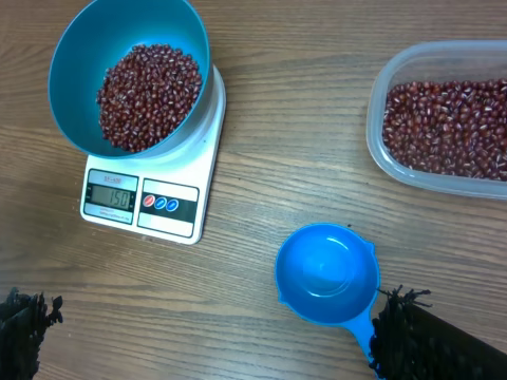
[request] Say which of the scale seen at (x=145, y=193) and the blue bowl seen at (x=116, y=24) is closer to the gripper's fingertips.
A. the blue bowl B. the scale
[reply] B
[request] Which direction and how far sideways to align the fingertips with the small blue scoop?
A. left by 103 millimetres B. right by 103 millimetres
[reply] B
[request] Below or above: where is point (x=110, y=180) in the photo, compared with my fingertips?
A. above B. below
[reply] A
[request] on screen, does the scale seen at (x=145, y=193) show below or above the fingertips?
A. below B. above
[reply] B
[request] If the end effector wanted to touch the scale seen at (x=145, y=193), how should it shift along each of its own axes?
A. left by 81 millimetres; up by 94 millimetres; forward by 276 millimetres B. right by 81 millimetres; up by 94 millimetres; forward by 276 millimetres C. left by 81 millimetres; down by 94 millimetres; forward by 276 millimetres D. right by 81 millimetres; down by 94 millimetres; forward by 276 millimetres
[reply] C
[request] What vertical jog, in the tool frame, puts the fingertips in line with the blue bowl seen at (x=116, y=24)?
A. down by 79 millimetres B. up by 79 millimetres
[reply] B
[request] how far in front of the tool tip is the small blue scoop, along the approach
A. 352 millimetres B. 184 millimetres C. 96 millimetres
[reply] B
